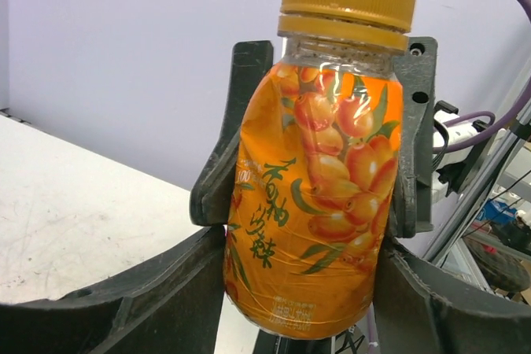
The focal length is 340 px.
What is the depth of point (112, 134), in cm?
77.6
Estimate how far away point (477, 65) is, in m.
0.693
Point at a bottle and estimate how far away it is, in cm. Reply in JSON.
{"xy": [322, 123], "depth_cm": 8.8}
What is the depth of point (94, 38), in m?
0.691
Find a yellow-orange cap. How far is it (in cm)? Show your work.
Pixel: (369, 21)
Edge pixels: (278, 25), (411, 25)
Size in pixels = 411 - 278 = 133 px
Actual size ~ 3.6 cm
Distance from the camera = focal length * actual size / size in pixels = 340 * 3.6 / 133 = 9.2 cm
